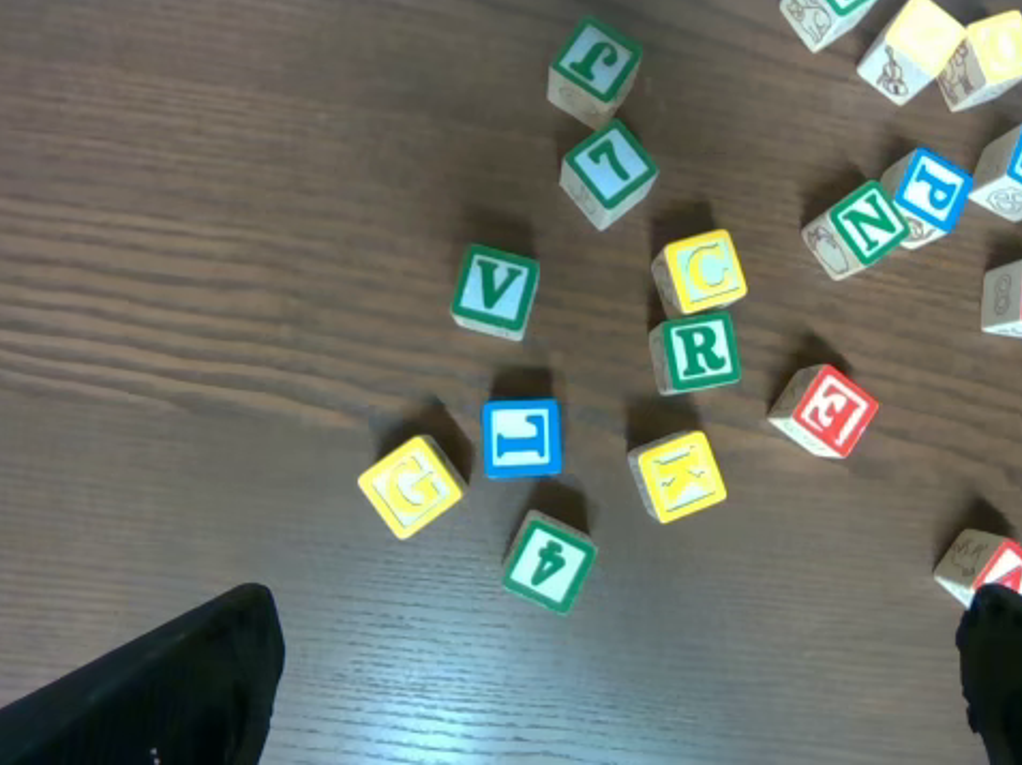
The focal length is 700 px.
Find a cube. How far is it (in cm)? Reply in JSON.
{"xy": [410, 483], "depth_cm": 27.1}
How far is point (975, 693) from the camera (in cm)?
9.0
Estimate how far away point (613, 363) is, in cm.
31.4
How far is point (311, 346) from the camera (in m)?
0.298
